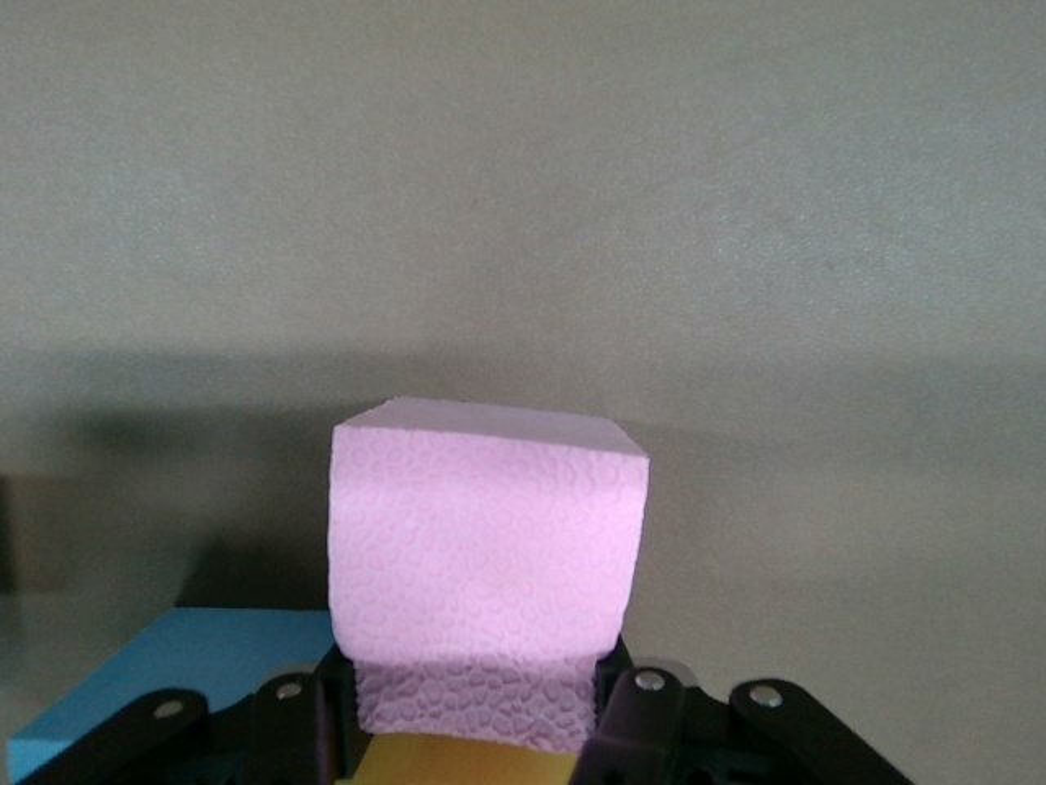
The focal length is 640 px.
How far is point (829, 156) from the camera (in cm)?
17.2
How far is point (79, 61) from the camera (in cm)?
17.1
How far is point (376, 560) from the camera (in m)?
0.117
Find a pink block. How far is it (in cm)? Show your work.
Position in the image: (486, 565)
Endpoints: (329, 558), (630, 588)
Apparent size = √((630 - 329)² + (588 - 558)²) = 302 px
True size ≈ 5.6 cm
Depth = focal length · true size / apparent size = 640 · 5.6 / 302 = 11.9 cm
